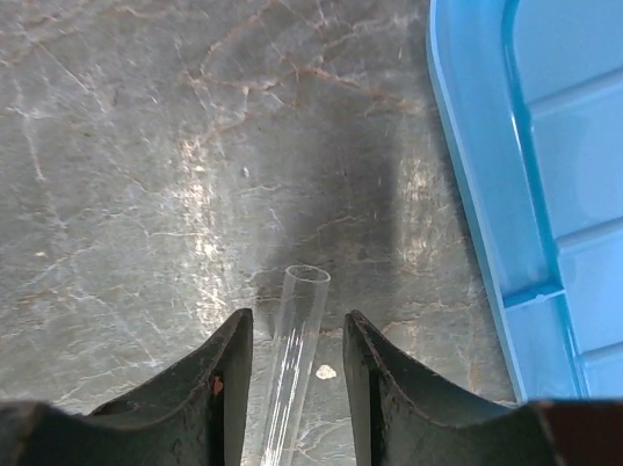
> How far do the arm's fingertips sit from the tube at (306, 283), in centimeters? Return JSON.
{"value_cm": 1.6}
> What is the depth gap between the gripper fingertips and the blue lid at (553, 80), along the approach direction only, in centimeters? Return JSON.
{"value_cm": 3.9}
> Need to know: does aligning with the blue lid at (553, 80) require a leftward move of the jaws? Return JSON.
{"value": false}
